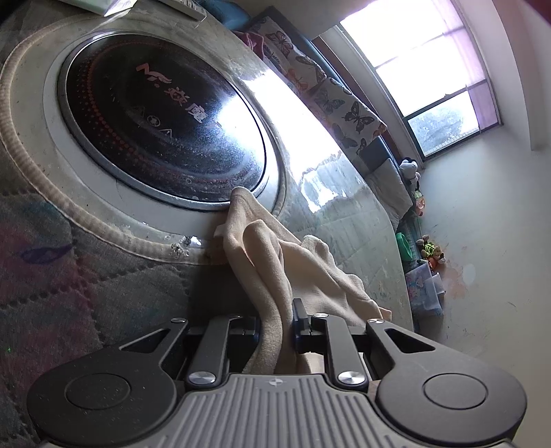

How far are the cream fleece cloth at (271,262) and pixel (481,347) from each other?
2196 millimetres
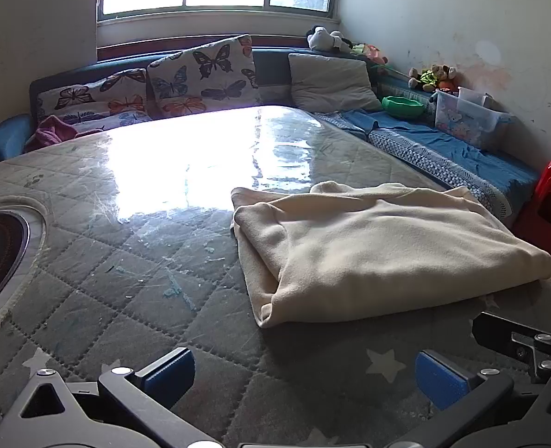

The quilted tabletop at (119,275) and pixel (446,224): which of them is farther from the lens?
pixel (446,224)
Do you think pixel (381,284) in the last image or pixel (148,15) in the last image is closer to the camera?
pixel (381,284) in the last image
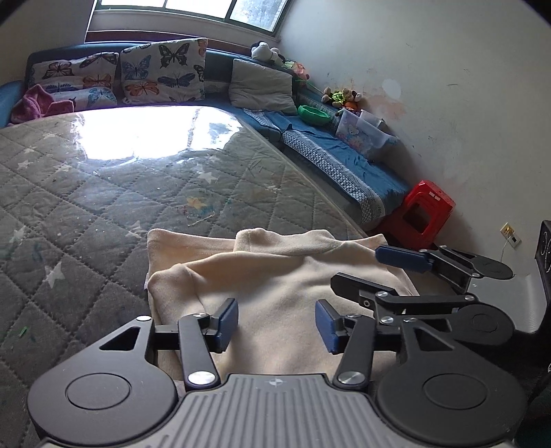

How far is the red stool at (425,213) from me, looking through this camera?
1494 millimetres
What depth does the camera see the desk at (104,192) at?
227 millimetres
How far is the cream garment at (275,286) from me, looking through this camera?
200 millimetres
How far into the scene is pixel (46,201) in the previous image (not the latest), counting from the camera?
353 millimetres
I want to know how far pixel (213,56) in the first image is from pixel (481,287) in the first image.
2375 millimetres
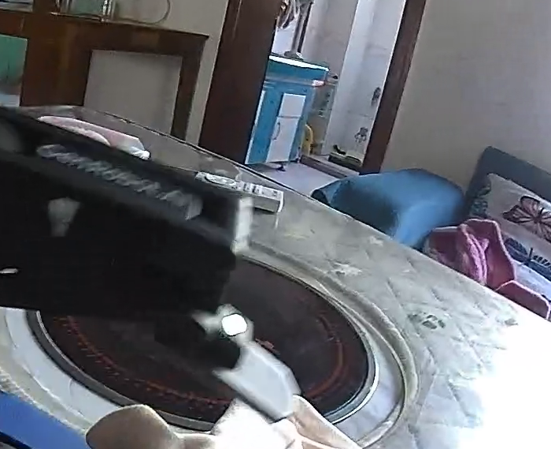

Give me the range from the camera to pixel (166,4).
2632 millimetres
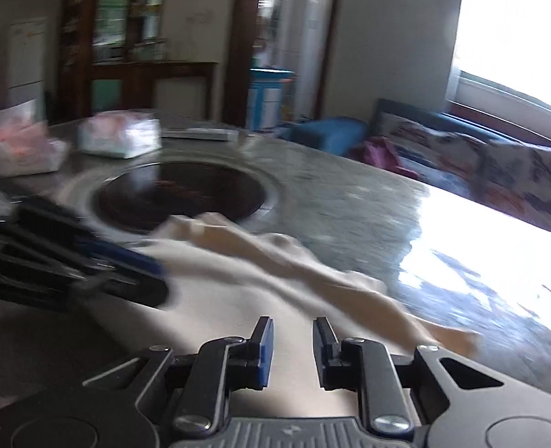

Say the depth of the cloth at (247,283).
243 millimetres
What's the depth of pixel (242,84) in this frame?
2551 millimetres
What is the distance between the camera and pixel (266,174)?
511 millimetres
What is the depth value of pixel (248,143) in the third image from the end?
428 millimetres
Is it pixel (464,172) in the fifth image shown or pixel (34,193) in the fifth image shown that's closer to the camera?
pixel (34,193) in the fifth image shown
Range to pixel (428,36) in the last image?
1631 millimetres
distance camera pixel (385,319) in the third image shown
111 millimetres
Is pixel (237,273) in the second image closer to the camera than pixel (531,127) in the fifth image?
yes
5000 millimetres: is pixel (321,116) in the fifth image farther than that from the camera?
no
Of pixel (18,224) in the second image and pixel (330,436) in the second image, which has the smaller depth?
pixel (330,436) in the second image
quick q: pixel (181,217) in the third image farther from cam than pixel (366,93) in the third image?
no
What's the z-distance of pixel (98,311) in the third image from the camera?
144 millimetres
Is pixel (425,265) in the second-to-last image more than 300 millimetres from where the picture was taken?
yes
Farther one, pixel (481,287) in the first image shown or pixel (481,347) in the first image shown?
pixel (481,287) in the first image shown
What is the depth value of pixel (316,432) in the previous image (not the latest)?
267 millimetres
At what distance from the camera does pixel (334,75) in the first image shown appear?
1553 millimetres
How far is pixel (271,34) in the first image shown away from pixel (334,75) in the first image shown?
571 millimetres
